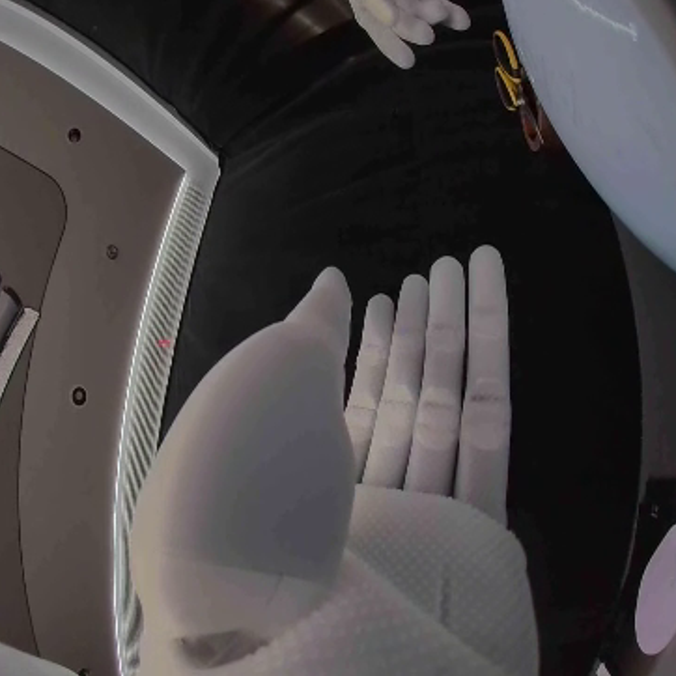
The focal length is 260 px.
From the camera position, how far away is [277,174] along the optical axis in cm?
108.9

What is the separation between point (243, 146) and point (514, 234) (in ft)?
4.83

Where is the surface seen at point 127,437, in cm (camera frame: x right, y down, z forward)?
(-104.5, 39.5, 94.5)

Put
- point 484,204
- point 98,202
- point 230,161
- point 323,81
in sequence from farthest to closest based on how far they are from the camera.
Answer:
point 230,161
point 323,81
point 98,202
point 484,204

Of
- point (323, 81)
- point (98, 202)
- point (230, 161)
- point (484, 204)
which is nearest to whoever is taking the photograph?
point (484, 204)

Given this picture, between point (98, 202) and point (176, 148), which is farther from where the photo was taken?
point (176, 148)

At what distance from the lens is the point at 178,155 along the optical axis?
1.14 meters

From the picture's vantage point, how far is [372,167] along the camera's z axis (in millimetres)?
826

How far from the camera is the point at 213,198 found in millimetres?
1374

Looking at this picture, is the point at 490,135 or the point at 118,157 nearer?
the point at 490,135

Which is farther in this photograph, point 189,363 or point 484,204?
point 189,363

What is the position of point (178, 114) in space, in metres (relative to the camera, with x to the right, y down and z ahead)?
(-0.886, -1.067, 1.074)

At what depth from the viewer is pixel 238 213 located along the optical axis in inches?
46.57

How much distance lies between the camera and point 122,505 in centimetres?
85.9

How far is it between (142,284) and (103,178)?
0.50 metres

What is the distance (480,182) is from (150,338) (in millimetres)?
1489

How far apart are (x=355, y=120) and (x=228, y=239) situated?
754mm

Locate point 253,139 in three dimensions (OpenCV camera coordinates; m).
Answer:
(-0.475, -0.955, 1.279)

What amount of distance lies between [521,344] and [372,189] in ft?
1.93

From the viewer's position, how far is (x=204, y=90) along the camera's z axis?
101.6 cm

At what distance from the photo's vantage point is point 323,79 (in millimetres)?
1047

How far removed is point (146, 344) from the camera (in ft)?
3.46

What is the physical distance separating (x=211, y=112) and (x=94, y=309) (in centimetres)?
108.2
